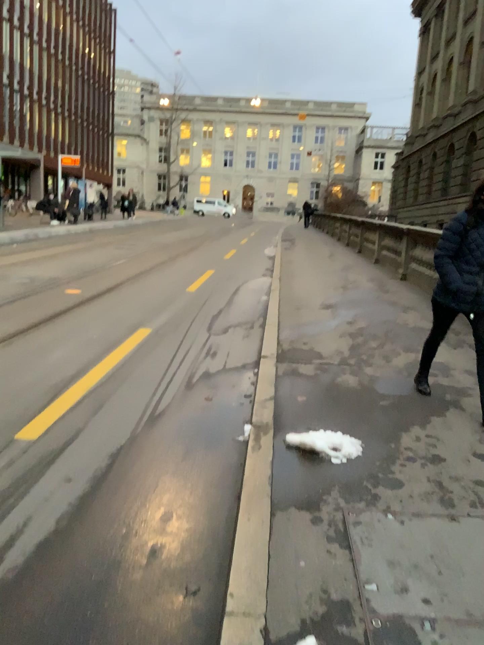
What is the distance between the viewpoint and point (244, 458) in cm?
321

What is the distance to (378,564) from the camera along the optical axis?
222 centimetres

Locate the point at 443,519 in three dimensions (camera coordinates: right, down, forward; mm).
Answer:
(962, 967, 2549)

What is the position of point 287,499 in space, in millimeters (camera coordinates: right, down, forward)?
(233, 924, 2701)

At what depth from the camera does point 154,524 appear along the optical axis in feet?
8.41

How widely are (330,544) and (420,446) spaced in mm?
1242

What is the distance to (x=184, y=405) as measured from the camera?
4.11 m

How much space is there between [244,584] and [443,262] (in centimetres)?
258

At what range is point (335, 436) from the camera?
3.44 m

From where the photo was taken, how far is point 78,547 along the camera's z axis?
237 centimetres

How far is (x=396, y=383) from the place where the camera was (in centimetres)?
448

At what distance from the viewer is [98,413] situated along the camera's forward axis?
3.86 meters

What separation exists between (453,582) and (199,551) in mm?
1057

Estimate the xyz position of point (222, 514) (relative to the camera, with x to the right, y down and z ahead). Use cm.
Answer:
(-10, 99, 268)

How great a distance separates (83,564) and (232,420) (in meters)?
1.74

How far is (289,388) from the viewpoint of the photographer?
4367 mm

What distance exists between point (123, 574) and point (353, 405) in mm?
2235

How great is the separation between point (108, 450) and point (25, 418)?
0.84 meters
